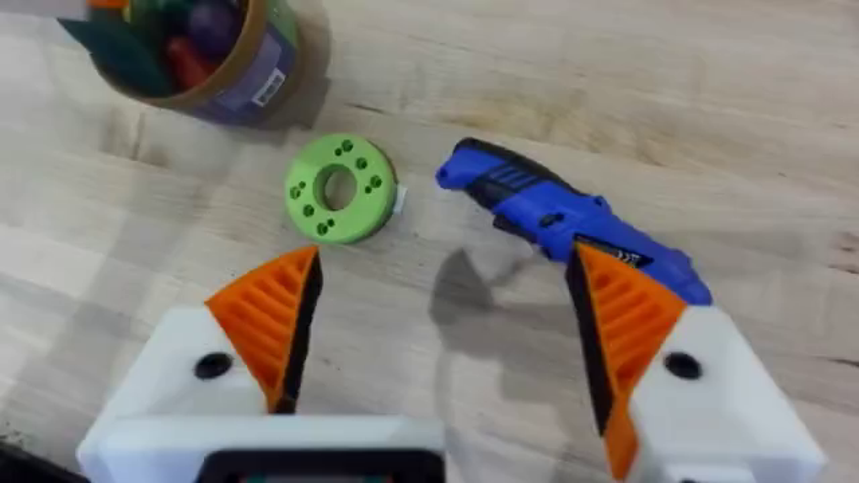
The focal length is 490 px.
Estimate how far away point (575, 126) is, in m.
0.37
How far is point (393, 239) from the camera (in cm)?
39.8
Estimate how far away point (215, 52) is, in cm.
35.1
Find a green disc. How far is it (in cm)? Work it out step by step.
Position in the image: (336, 153)
Opposite edges: (285, 188), (395, 188)
Apparent size = 395 − 285 = 110 px
Real size ≈ 9.2 cm
Depth = focal length × real size / apparent size = 490 × 9.2 / 110 = 41.0 cm
